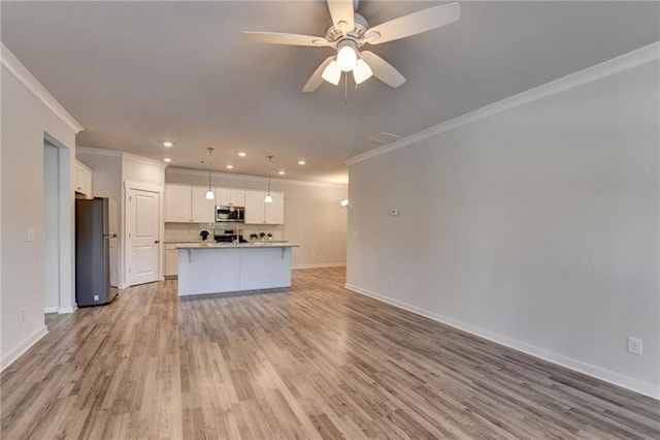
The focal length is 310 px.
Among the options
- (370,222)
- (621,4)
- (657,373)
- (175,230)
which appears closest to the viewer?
(621,4)

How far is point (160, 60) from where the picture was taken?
2.57 meters

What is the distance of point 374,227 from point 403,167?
1.20m

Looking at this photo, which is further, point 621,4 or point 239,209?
point 239,209

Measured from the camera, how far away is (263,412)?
6.84ft

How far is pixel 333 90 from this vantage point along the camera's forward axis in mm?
3184

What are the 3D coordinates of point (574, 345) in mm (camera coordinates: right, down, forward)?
(2186, 1118, 2777)

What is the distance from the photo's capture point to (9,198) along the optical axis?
271 centimetres

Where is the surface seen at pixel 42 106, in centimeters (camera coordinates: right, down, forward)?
(-303, -119, 329)

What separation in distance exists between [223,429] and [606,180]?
3470 millimetres

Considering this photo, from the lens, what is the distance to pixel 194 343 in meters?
3.26

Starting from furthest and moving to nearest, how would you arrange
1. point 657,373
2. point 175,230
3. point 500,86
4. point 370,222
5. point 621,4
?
point 175,230, point 370,222, point 500,86, point 657,373, point 621,4

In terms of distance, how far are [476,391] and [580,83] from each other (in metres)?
2.79

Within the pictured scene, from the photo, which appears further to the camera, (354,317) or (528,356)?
(354,317)

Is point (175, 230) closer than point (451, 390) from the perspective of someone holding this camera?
No

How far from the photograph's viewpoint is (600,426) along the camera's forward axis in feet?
6.58

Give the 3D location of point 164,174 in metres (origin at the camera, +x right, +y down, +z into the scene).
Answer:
(-3.78, -1.05, 7.10)

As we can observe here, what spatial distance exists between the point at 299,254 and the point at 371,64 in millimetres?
7325

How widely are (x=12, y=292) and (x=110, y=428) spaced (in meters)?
1.84

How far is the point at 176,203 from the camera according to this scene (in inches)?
284

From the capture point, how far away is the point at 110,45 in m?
2.37

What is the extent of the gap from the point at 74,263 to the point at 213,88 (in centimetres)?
335

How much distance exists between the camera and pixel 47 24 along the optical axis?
214cm
